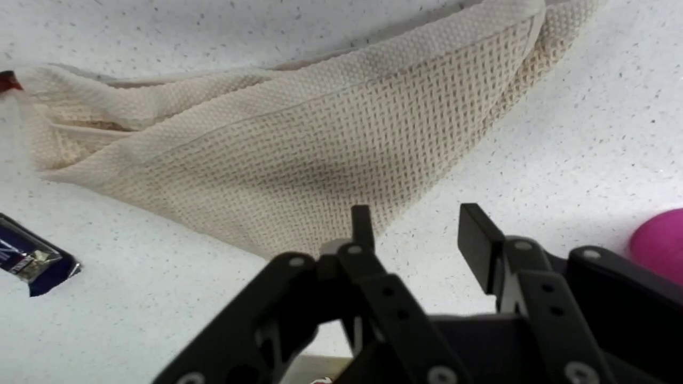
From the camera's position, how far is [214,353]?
3.28 inches

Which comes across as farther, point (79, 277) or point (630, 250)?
point (79, 277)

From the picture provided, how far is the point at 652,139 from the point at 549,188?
0.217ft

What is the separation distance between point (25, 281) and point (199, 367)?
1.056ft

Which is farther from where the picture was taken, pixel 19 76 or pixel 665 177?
pixel 665 177

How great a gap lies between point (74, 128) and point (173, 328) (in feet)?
0.717

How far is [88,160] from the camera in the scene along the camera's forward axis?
0.219 m

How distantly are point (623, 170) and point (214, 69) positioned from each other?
0.889 ft

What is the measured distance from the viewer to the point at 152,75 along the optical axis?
0.738ft

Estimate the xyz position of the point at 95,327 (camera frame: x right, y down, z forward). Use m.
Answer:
(-0.238, 0.133, 0.372)

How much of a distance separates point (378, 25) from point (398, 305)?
164 millimetres

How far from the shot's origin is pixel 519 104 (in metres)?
0.234

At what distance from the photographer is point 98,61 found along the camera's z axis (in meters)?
0.221

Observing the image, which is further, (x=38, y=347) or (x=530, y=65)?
(x=38, y=347)

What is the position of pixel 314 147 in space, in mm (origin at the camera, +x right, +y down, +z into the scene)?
(-18, -23, 223)

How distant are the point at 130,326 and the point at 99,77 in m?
0.251

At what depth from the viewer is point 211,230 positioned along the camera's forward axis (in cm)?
26.2

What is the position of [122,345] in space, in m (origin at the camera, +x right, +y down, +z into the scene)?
(-0.222, 0.158, 0.389)

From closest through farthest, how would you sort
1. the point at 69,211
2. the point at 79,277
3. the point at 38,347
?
the point at 69,211 < the point at 79,277 < the point at 38,347

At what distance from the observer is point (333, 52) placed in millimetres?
216

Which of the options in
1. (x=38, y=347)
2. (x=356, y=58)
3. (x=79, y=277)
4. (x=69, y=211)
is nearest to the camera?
(x=356, y=58)

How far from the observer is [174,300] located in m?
0.345

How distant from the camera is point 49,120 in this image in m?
0.233
